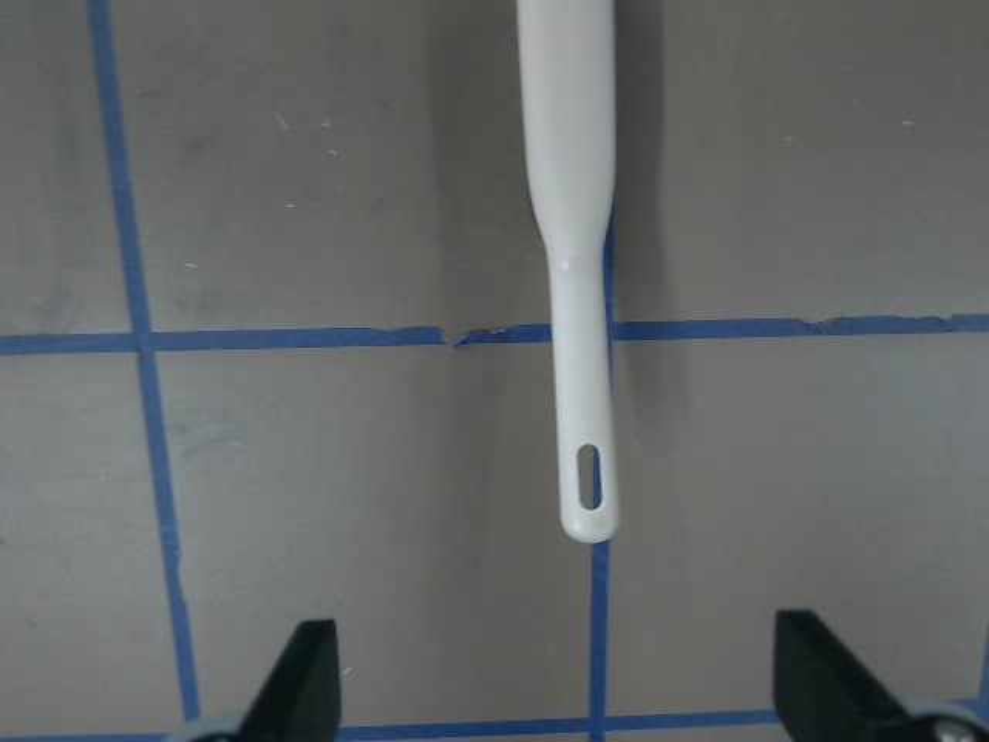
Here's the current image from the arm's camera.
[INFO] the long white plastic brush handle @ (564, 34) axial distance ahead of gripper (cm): 14.7
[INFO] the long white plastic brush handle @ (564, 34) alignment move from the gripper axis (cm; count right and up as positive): +1.4, +18.0
